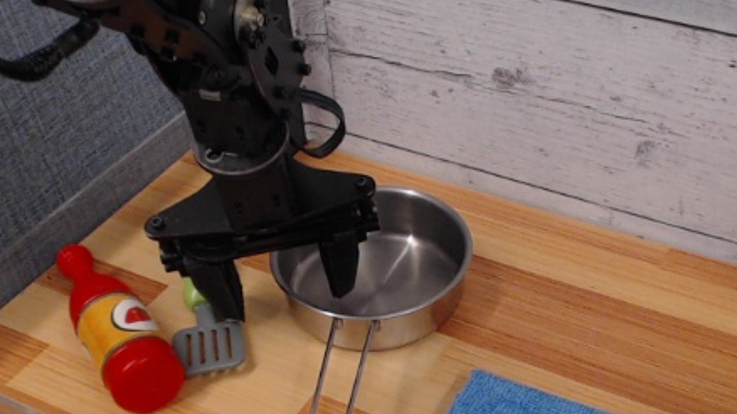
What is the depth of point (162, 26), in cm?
32.8
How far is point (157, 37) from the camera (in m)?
0.342
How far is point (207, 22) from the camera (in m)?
0.331
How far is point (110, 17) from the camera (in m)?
0.328
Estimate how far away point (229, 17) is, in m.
0.344
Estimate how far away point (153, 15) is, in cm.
31.9
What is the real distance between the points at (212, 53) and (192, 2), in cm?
2.6
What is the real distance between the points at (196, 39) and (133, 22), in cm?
2.0
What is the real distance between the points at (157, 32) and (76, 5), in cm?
2.6
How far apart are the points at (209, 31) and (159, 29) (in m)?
0.016
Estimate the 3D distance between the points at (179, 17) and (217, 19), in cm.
2.1
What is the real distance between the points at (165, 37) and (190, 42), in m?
0.008
